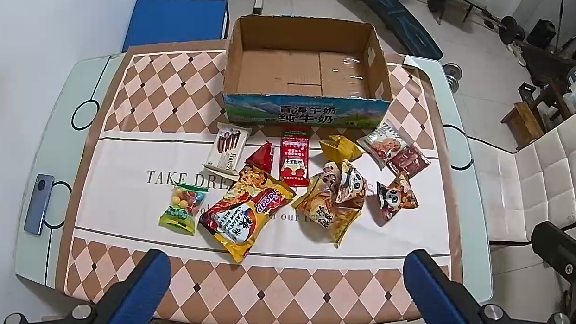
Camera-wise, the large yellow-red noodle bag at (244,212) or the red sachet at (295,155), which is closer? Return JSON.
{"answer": "large yellow-red noodle bag"}
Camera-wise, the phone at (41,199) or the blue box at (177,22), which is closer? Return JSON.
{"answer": "phone"}
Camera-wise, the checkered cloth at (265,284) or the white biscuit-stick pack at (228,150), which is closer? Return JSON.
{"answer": "checkered cloth"}
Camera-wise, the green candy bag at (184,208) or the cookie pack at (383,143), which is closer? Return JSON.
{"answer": "green candy bag"}
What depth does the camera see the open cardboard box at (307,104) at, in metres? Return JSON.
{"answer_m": 0.532}
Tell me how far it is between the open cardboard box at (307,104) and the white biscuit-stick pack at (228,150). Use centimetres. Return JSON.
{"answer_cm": 17.9}
